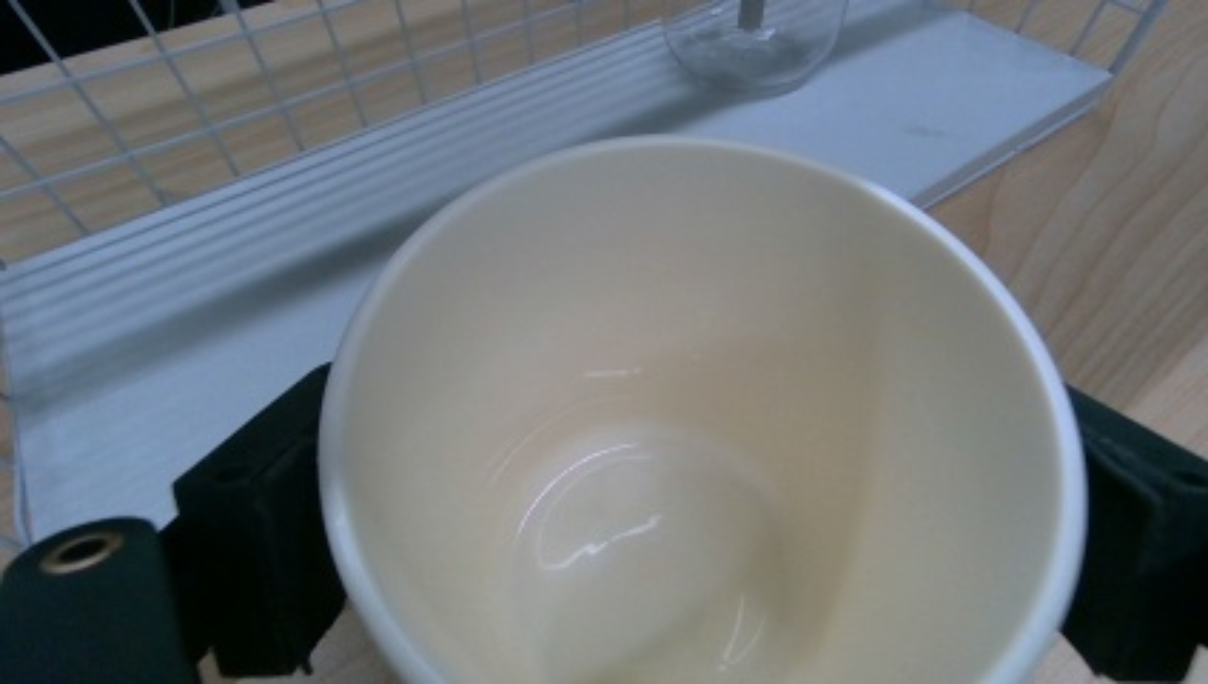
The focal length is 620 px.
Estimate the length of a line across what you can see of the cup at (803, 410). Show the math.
Actual size ~ 8.3 cm
Edge pixels: (323, 410), (1069, 410)
Size in the image = 1069 - 323 = 746 px
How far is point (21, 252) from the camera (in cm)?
22.6
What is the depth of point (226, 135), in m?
0.265
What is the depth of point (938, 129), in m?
0.232
